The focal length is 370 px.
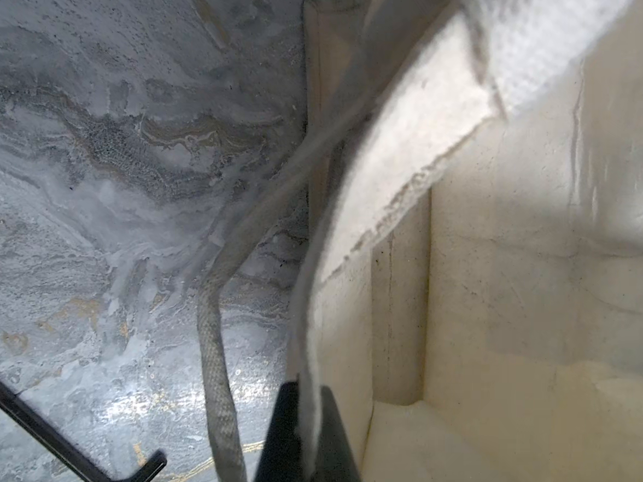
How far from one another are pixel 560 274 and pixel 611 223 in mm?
48

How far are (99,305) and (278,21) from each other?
0.242 m

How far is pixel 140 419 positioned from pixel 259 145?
21.3 centimetres

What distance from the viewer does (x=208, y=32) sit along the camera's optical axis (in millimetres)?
272

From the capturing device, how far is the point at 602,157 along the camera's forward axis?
249 millimetres

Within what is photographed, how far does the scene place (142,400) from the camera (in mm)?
271

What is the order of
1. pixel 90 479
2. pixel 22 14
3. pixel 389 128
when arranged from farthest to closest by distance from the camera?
pixel 90 479 > pixel 22 14 > pixel 389 128

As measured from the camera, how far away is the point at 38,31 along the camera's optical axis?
0.233 meters

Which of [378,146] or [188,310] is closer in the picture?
[378,146]

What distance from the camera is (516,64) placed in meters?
0.055

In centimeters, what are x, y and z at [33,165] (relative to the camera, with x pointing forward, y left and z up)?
(24.0, 19.1, 4.7)

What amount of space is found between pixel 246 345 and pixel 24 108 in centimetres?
21.5

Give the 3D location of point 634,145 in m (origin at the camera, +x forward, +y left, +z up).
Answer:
(0.235, -0.198, 0.057)

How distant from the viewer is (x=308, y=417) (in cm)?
7.7

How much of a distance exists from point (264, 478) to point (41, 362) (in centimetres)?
25.9

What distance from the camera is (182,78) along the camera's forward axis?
264 mm

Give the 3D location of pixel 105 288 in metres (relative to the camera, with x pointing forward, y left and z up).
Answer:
(0.258, 0.153, -0.032)

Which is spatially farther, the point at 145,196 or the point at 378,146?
the point at 145,196

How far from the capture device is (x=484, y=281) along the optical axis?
0.310 meters

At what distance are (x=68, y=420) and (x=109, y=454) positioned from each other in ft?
0.122

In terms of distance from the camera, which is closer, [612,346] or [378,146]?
[378,146]

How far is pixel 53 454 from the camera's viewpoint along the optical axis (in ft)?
0.822

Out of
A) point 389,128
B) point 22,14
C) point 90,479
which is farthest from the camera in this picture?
point 90,479
